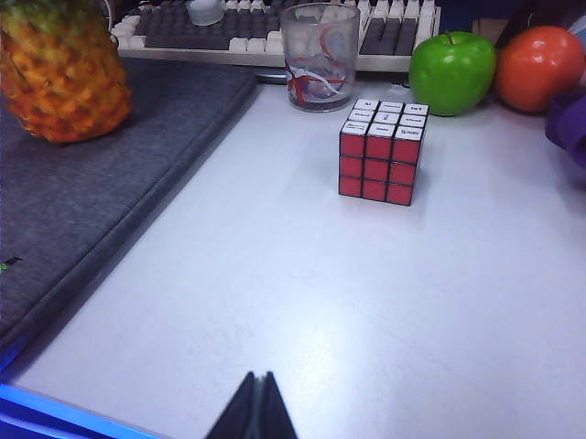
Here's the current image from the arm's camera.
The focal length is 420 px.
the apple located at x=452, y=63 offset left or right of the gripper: 143 mm to the right.
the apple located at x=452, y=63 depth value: 384 mm.
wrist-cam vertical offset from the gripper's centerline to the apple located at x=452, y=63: 2 mm up.
